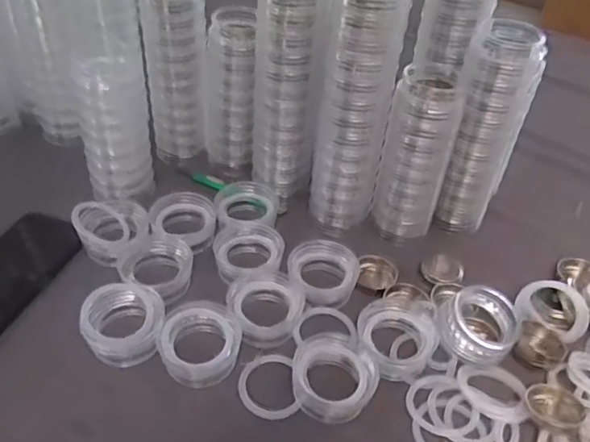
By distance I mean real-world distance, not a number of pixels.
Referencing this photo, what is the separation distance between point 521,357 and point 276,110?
33.9cm

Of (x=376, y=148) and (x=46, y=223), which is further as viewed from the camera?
(x=46, y=223)

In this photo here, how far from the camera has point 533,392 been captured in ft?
1.500

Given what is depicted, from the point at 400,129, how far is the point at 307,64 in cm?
11.5

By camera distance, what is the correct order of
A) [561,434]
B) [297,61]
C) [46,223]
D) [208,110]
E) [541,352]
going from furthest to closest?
[46,223]
[208,110]
[297,61]
[541,352]
[561,434]

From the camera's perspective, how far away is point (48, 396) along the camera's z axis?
1.399ft

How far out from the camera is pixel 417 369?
0.472 meters

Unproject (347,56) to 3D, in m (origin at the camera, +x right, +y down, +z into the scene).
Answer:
(0.048, -0.148, 0.497)

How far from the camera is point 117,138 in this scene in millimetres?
583

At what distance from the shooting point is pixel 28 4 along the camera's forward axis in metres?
0.603

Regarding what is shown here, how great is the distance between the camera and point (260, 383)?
0.462m

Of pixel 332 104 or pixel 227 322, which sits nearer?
pixel 227 322

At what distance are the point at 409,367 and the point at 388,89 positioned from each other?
0.255 meters

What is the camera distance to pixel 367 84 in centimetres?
51.2

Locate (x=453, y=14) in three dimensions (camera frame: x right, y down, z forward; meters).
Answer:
(0.157, -0.204, 0.547)

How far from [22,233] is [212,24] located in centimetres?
43.1

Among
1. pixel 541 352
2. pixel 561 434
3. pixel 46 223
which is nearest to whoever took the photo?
pixel 561 434

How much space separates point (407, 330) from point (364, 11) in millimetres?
285

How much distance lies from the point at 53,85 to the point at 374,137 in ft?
1.306

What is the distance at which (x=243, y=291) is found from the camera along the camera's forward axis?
50.7 cm

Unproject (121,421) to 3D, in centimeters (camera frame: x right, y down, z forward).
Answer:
(-13.2, 15.3, 42.0)

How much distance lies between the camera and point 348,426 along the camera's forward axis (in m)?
0.439

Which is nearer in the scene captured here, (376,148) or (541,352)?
(541,352)
